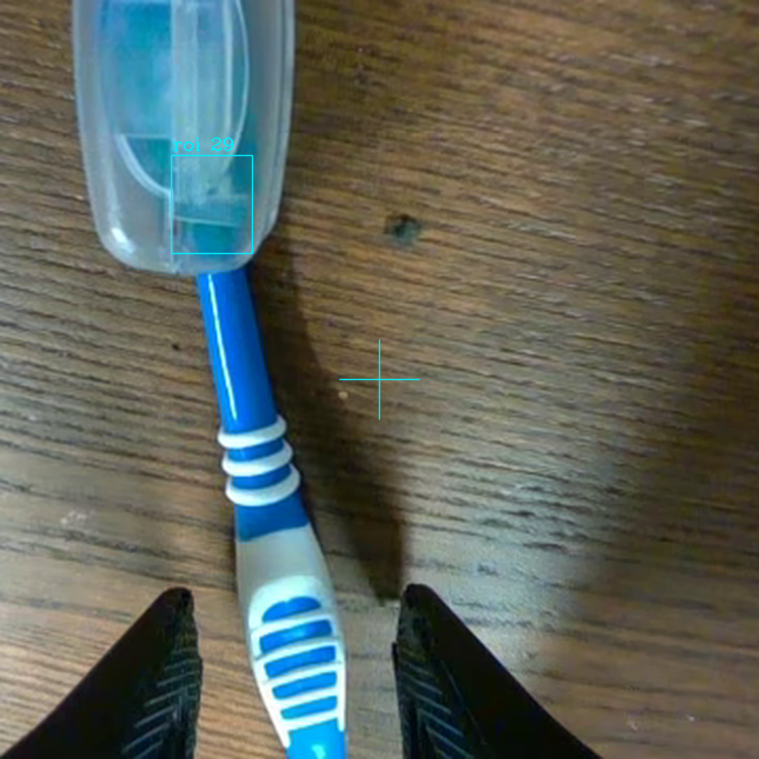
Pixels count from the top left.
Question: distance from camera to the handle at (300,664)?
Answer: ~93 mm.

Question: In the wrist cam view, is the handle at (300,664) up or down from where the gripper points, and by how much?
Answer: 3 mm down.

